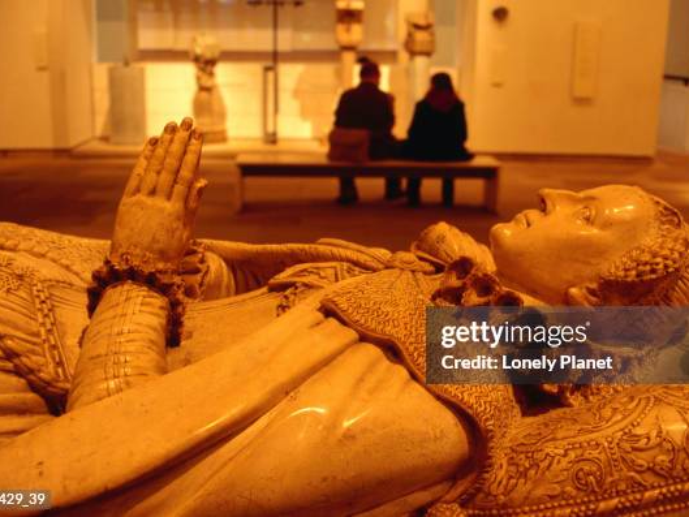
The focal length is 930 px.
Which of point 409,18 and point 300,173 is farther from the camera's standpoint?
point 409,18

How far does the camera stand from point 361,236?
7.62 metres

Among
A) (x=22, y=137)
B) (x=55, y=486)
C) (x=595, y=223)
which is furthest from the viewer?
(x=22, y=137)

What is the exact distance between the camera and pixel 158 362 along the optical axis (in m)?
2.27

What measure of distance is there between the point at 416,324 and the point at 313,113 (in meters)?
12.3

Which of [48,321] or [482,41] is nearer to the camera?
[48,321]

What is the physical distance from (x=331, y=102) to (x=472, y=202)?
5.18 meters

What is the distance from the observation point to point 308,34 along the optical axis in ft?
48.2

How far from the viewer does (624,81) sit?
13.2 m

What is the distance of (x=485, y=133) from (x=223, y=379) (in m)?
11.7

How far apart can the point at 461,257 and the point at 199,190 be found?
76 centimetres

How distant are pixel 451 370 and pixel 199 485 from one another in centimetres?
62

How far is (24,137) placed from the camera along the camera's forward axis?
1253 cm

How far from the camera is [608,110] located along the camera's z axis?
13.3m

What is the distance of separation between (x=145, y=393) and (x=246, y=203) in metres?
7.27

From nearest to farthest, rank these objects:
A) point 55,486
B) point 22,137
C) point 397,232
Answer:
point 55,486, point 397,232, point 22,137

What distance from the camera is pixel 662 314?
2.36 m

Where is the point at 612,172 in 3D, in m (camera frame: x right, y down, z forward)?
(3.48, -1.11, 12.06)

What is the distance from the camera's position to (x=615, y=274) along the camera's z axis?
2.34 meters

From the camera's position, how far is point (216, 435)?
6.43ft

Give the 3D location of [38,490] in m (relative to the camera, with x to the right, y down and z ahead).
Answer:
(-0.61, 0.46, 1.88)

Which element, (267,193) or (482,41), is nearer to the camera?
(267,193)

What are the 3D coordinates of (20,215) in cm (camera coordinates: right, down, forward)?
(-282, -37, 814)
